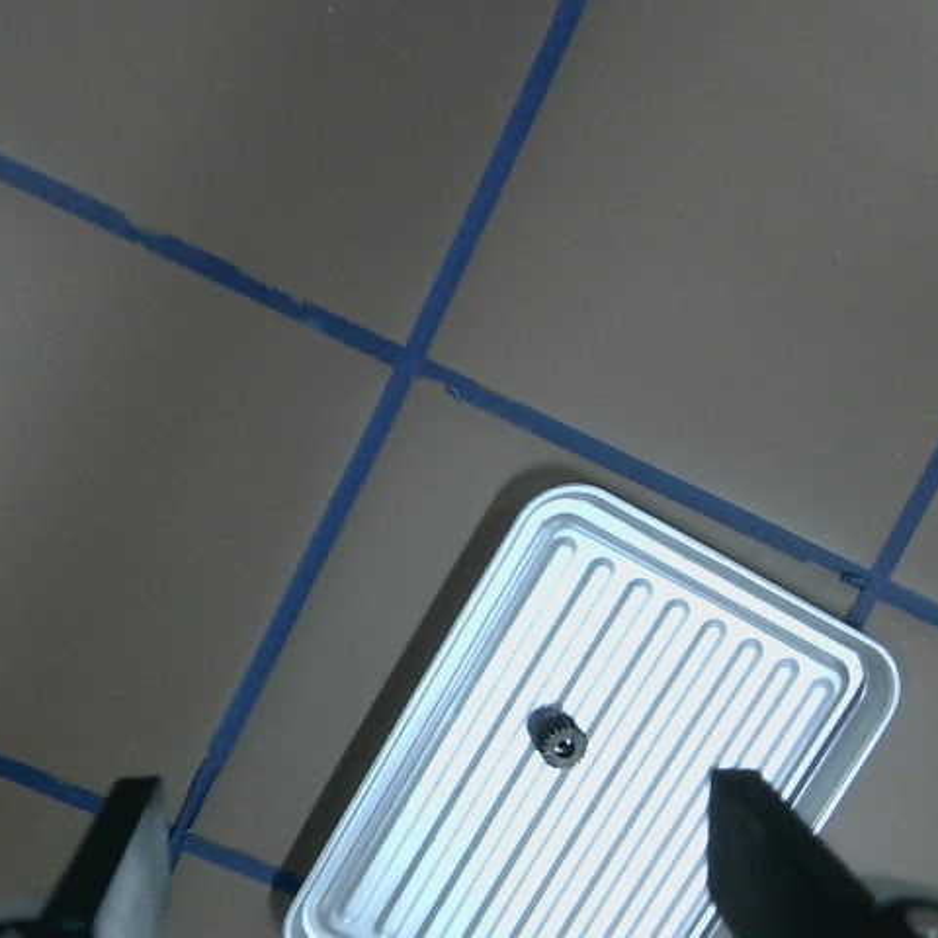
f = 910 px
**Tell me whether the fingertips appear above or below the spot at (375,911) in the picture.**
Above

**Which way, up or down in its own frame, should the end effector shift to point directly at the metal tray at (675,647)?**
Down

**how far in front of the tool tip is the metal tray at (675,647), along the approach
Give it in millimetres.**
Approximately 247 millimetres

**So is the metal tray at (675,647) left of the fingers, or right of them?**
Right

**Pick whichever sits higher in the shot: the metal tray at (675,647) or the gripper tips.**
The metal tray at (675,647)

